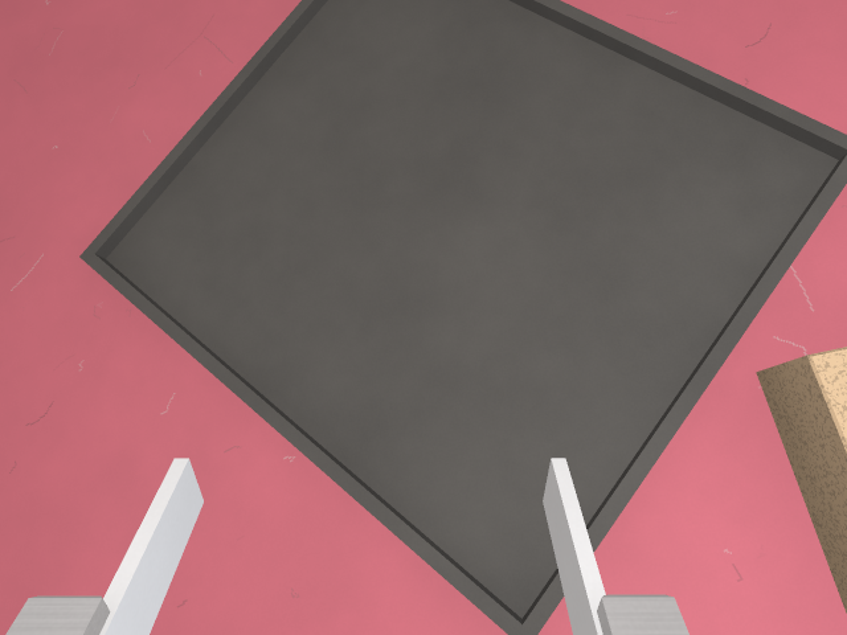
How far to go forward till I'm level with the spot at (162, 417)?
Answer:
It's 88mm.
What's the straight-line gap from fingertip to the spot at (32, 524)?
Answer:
Close to 204mm.
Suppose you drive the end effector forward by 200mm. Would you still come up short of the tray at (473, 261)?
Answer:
No
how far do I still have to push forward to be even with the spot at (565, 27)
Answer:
203mm forward.
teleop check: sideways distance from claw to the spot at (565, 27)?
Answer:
84mm right, roughly.
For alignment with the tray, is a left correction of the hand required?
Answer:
No
